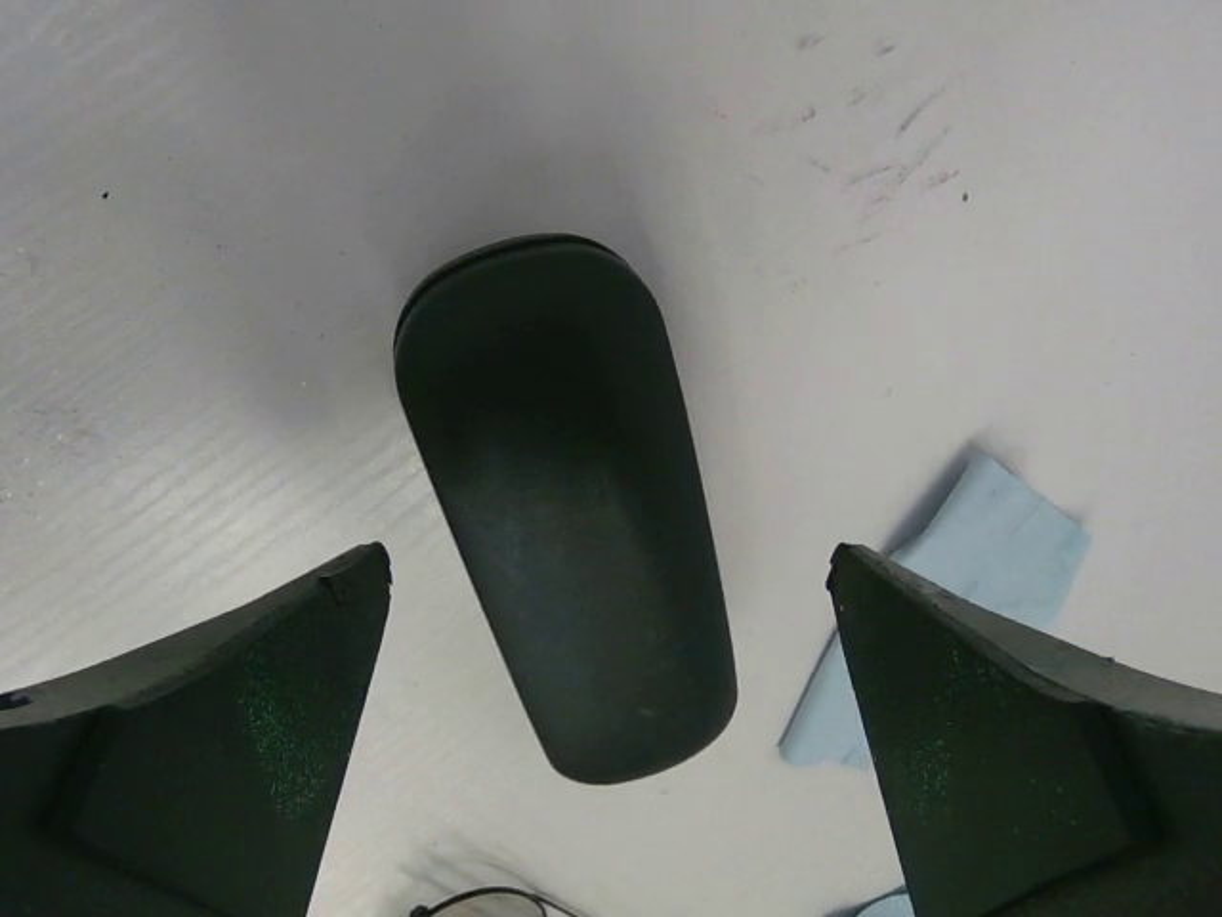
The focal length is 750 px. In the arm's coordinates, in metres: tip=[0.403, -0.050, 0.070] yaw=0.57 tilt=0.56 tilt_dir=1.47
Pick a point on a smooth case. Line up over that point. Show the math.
Smooth case: at (566, 516)
Going straight down, the gripper lands at: (570, 501)
Gap right in the picture ≈ -0.001 m
Gap up in the picture ≈ -0.004 m
Picture right, in the arm's axes = (cos(yaw), sin(yaw)) = (cos(0.57), sin(0.57)) = (0.842, 0.540)
Picture up, in the arm's axes = (-sin(yaw), cos(yaw)) = (-0.540, 0.842)
Move = gap right × picture right + gap up × picture up = -0.001 × (0.842, 0.540) + (-0.004) × (-0.540, 0.842) = (0.001, -0.004) m
Goal = tip + move = (0.403, -0.050) + (0.001, -0.004) = (0.404, -0.054) m
Distance to move = √(0.001² + (-0.004)²) = 0.004 m
Lined up to begin with (within 0.02 m)? 0.004 < 0.02, so yes
